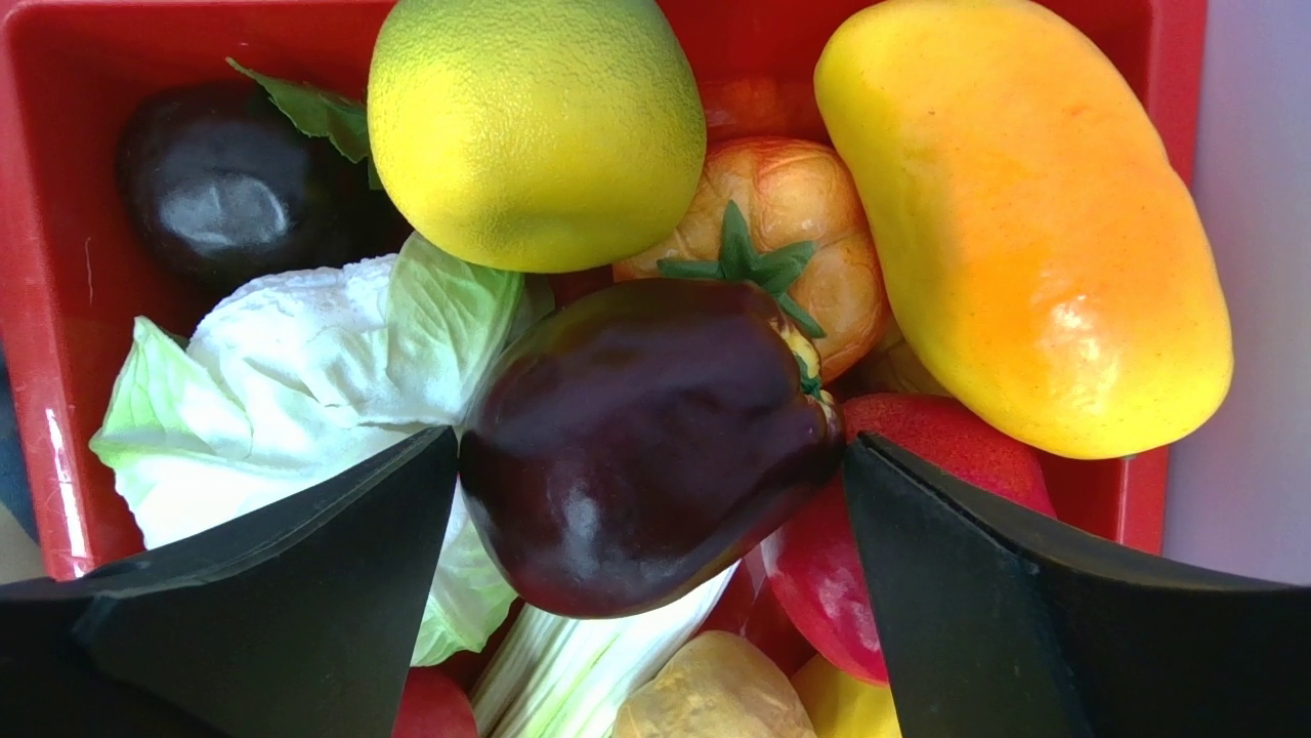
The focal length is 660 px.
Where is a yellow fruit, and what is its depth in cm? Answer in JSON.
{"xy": [539, 119], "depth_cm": 11.7}
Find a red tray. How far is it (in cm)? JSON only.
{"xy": [93, 52], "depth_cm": 16.1}
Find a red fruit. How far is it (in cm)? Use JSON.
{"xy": [926, 423], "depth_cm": 15.8}
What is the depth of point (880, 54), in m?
0.142
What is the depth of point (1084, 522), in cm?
18.3
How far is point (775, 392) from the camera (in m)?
0.133
